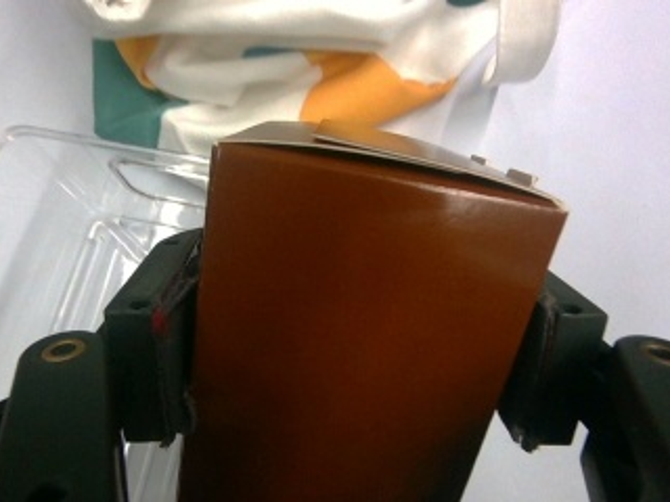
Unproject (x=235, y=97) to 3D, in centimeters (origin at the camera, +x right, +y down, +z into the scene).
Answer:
(-4.9, -7.6, 22.0)

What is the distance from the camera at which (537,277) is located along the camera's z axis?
0.074 m

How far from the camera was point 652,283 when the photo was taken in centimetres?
23.2

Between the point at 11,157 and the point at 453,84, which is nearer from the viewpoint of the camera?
the point at 11,157

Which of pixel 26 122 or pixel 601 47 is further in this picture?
pixel 601 47

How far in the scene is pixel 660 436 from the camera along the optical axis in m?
0.059

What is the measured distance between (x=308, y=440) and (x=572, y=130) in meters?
0.239

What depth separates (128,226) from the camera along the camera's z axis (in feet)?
0.726

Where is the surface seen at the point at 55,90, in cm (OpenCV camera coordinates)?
(-15.9, -9.1, 24.4)

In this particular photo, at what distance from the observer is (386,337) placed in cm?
7.6

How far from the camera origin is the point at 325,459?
8.4 centimetres

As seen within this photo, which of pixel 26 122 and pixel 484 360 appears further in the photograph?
pixel 26 122

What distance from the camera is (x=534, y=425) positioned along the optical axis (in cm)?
8.2

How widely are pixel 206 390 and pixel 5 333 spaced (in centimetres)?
18.3

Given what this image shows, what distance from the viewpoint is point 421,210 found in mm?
70

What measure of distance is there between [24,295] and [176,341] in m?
0.181

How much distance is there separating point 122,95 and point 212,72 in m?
0.054

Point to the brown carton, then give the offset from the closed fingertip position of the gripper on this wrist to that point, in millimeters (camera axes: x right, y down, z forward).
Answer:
(361, 335), offset (6, 6, -39)
